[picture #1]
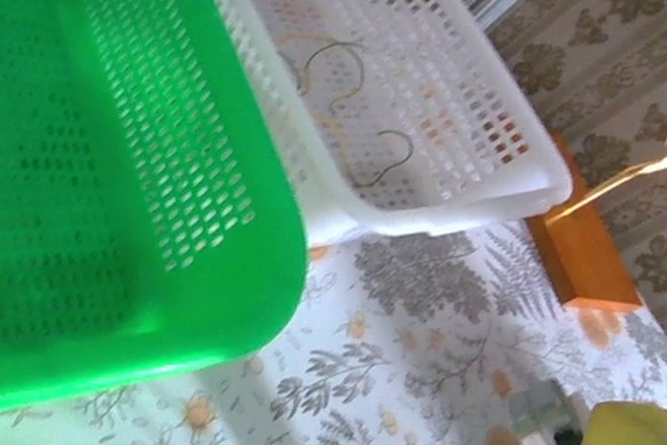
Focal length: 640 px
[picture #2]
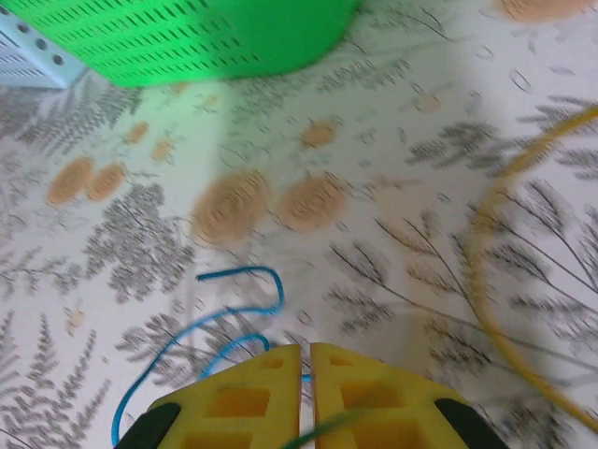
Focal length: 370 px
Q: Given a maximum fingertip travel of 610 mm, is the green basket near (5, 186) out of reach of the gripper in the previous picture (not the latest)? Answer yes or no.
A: no
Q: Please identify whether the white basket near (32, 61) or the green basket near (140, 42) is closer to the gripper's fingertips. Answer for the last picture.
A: green basket
